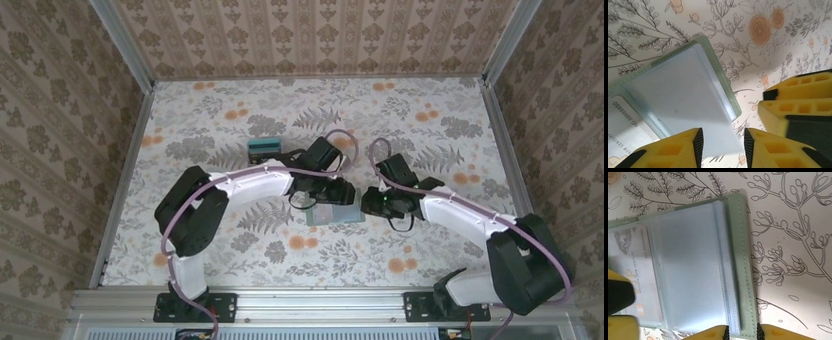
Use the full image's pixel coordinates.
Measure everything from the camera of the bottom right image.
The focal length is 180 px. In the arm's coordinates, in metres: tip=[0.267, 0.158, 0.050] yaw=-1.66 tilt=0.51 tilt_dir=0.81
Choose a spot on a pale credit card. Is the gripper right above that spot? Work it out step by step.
Pale credit card: pixel (634, 273)
Spot straight below the gripper: (764, 307)
Offset right in the image ≈ -0.120 m
Offset up in the image ≈ 0.018 m
Image right, in the arm's axes = (cos(yaw), sin(yaw)) = (cos(-1.66), sin(-1.66)) = (-0.089, -0.996)
Image up, in the arm's axes = (-sin(yaw), cos(yaw)) = (0.996, -0.089)
Move = offset right × image right + offset up × image up = -0.120 × (-0.089, -0.996) + 0.018 × (0.996, -0.089) = (0.029, 0.118) m
New position = tip + move = (0.267, 0.158) + (0.029, 0.118) = (0.296, 0.276) m
Distance to move = √(0.029² + 0.118²) = 0.122 m
Lined up (within 0.02 m)? 0.122 ≥ 0.02, so no
